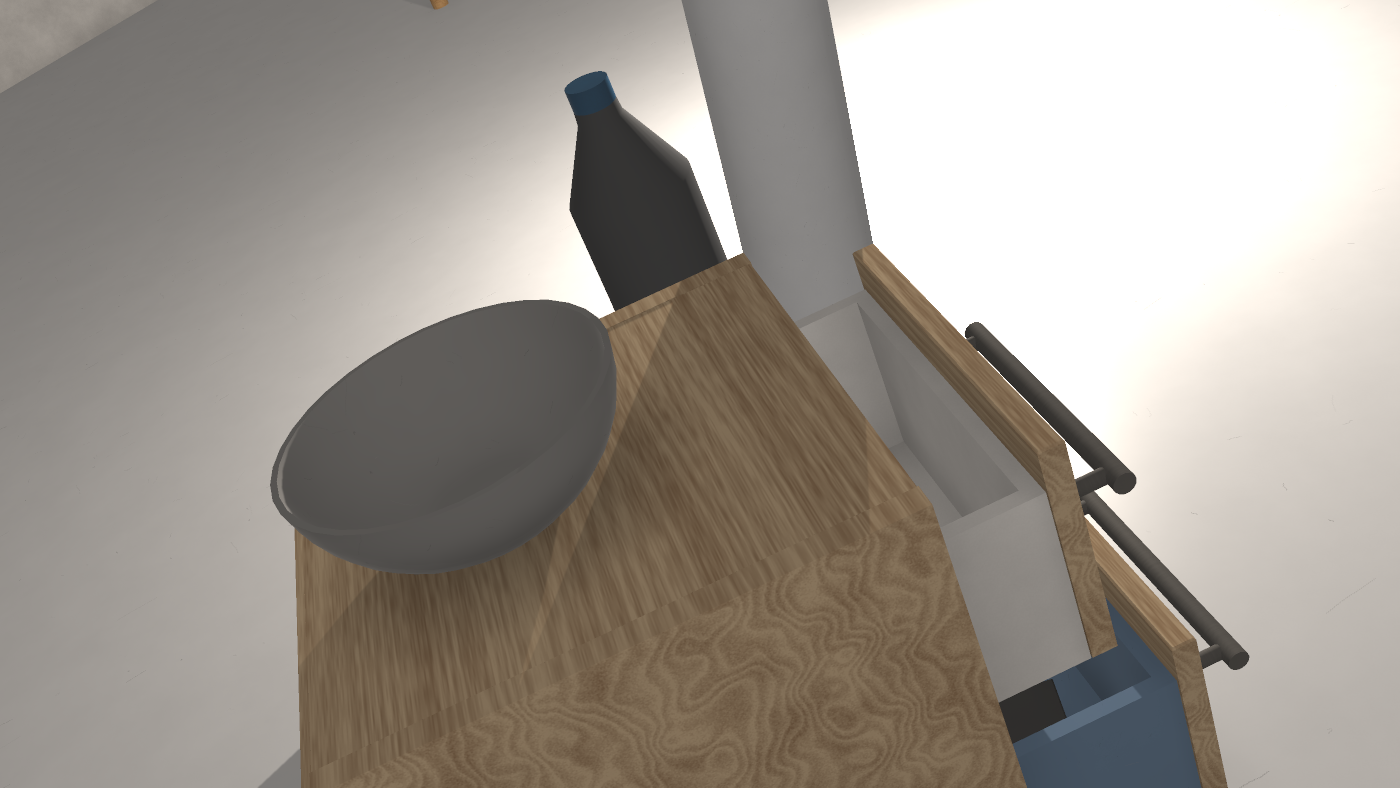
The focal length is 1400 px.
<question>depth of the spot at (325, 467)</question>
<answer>Approximately 613 mm</answer>
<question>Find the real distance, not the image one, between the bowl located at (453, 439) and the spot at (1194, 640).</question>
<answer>Approximately 343 mm</answer>
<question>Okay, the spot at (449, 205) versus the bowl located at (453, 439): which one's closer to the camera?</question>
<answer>The bowl located at (453, 439)</answer>
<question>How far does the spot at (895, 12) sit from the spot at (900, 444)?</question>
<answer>Approximately 1037 mm</answer>
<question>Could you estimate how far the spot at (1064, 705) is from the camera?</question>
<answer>Approximately 754 mm</answer>
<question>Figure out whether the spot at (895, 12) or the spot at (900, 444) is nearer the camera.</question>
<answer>The spot at (900, 444)</answer>
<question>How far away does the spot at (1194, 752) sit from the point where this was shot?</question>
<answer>Approximately 650 mm</answer>
